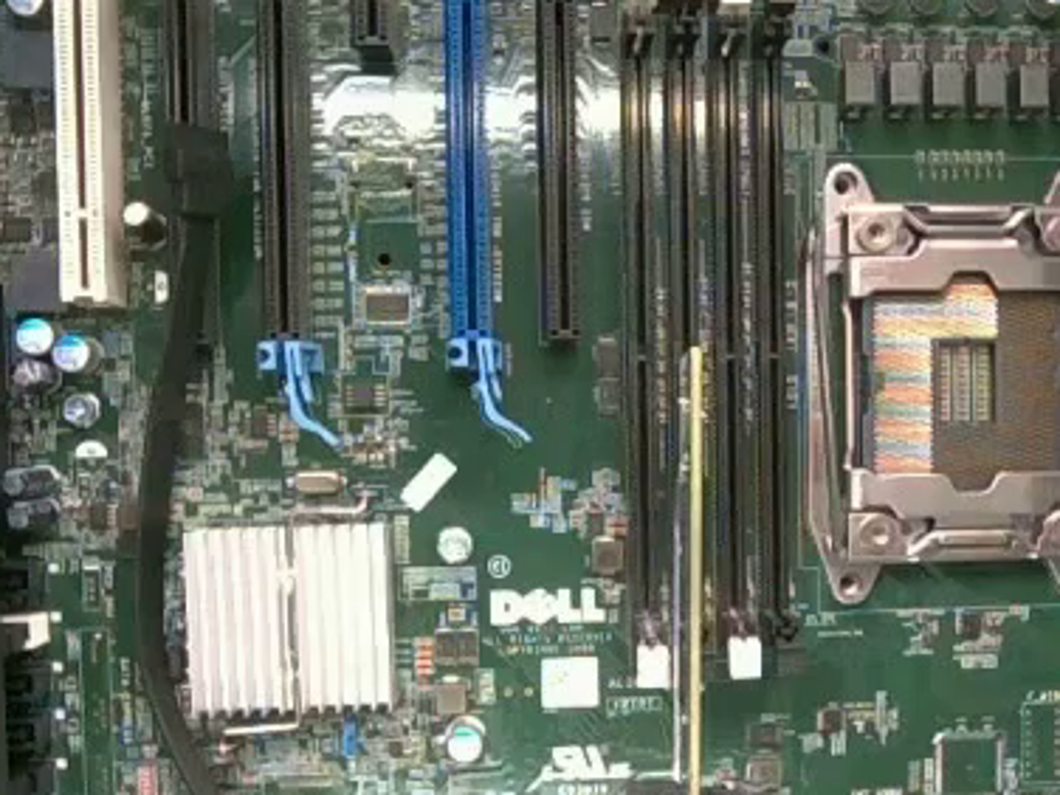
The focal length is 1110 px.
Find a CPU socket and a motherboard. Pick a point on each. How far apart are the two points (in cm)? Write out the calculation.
CPU socket: pixel (962, 387), depth: about 26.3 cm
Motherboard: pixel (756, 353), depth: about 25.8 cm
Gap across the image: about 5.0 cm
Depth gap = 26.3 - 25.8 = 0.5 cm
Straight-line distance = sqrt(gap across the image^2 + depth gap^2) = sqrt(5.0^2 + 0.5^2) = 5.0 cm
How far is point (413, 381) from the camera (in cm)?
25.4
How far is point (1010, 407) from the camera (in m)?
0.263
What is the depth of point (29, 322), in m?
0.238
